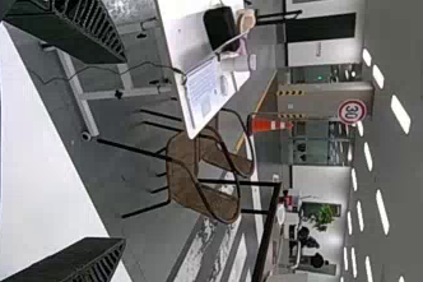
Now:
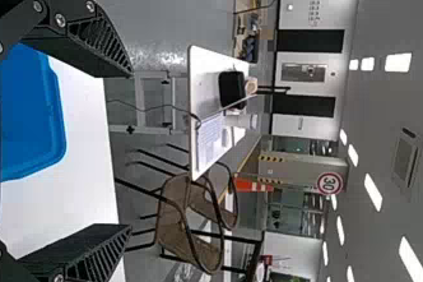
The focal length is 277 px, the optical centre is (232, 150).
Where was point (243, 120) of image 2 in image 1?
[240, 63]
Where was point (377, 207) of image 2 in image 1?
[405, 130]
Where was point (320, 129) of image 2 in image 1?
[341, 52]
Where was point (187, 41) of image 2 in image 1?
out of view
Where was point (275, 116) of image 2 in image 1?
[290, 46]
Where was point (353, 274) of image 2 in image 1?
[382, 197]
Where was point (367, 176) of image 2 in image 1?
[394, 98]
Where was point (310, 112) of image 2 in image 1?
[328, 35]
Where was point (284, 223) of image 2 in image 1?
[311, 155]
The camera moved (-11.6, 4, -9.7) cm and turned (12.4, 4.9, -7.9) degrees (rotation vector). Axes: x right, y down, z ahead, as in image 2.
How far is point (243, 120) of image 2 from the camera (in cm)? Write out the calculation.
Same point in image 1: (240, 63)
Lens distortion: small
With the camera's turn undone = (240, 63) rotated by (-12.4, -4.9, 7.9) degrees = (224, 126)
Parallax in x = 224 - 243 = -19 px
Pixels from centre = 224 - 232 = -8 px
Depth = (focal length · move right - pixels from centre · move ahead) / parallax = (277 · (-11.6) - (-8) · (-9.7)) / (-19) = (-3213.2 - 77.6) / (-19) = -3290.8 / (-19) = 173.2 cm
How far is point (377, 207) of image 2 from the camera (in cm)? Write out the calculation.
Same point in image 1: (405, 130)
Lens distortion: small
With the camera's turn undone = (405, 130) rotated by (-12.4, -4.9, 7.9) degrees = (373, 211)
Parallax in x = 373 - 377 = -4 px, too small to triangulate
Depth by eye ≈ 500.0 cm
